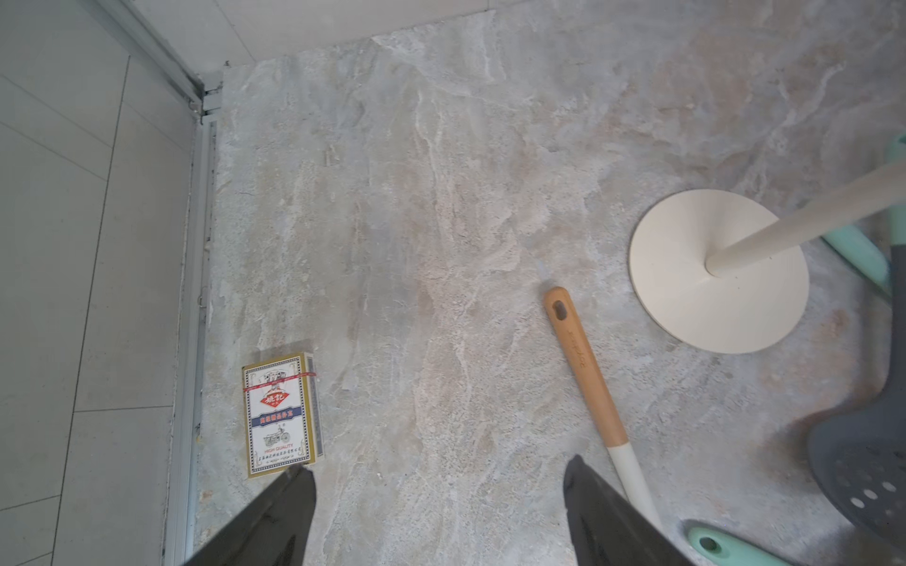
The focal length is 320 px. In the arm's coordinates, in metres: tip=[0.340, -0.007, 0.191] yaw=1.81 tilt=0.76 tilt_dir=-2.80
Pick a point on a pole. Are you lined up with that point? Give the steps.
Pole: at (816, 220)
Going straight down, the gripper lands at: (461, 424)
Offset right in the picture ≈ 0.210 m
Offset up in the picture ≈ 0.113 m
Picture right, in the arm's axes = (cos(yaw), sin(yaw)) = (cos(1.81), sin(1.81)) = (-0.237, 0.972)
Picture up, in the arm's axes = (-sin(yaw), cos(yaw)) = (-0.972, -0.237)
Move = offset right × picture right + offset up × picture up = 0.210 × (-0.237, 0.972) + 0.113 × (-0.972, -0.237) = (-0.160, 0.177) m
Target = tip + move = (0.340, -0.007) + (-0.160, 0.177) = (0.180, 0.170) m
Distance to move = √((-0.160)² + 0.177²) = 0.239 m
Lined up (within 0.02 m)? 0.239 ≥ 0.02, so no
